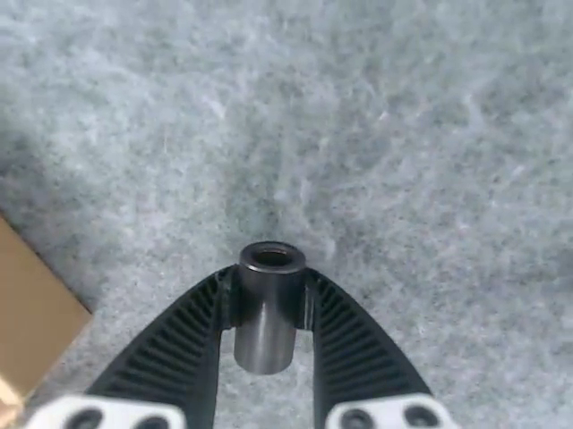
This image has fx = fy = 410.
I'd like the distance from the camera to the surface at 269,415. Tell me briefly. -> Somewhere near 15 cm.
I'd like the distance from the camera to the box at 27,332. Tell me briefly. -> Somewhere near 11 cm.
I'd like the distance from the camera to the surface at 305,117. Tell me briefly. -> Somewhere near 11 cm.
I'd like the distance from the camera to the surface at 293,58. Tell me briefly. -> Somewhere near 11 cm.
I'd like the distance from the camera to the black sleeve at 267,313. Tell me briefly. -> Somewhere near 11 cm.
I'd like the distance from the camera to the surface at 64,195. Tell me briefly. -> Somewhere near 13 cm.
